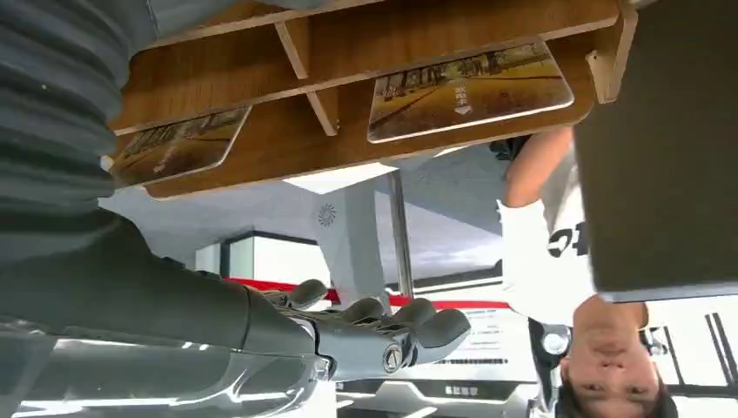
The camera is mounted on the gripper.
estimated 3D distance, point (559, 238) to point (561, 230)	18 mm.
camera depth of point (561, 230)	810 mm.
distance camera to point (559, 238)	811 mm.
